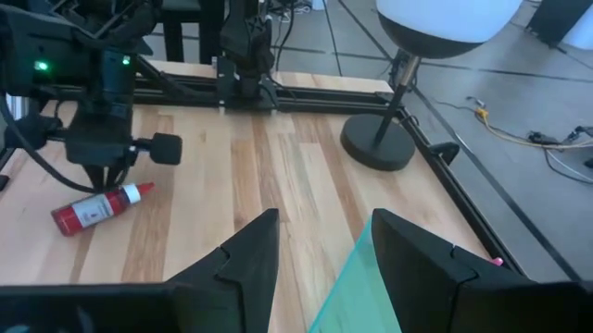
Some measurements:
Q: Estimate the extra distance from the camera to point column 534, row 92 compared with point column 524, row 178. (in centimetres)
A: around 109 centimetres
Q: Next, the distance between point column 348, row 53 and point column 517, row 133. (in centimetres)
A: around 172 centimetres
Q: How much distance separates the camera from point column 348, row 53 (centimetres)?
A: around 310 centimetres
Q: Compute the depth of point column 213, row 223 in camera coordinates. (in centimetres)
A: around 43 centimetres
